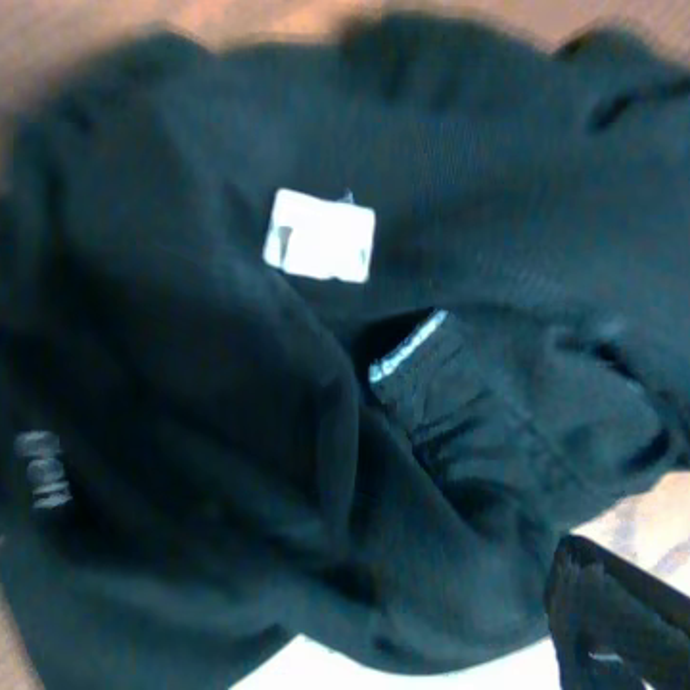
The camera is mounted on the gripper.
Was the camera aimed too far right to have the faint logo centred?
[A] yes
[B] no
-> [A] yes
Which side of the faint logo is its far side from the gripper, right or left, as the camera sees it?
[A] left
[B] right
-> [A] left
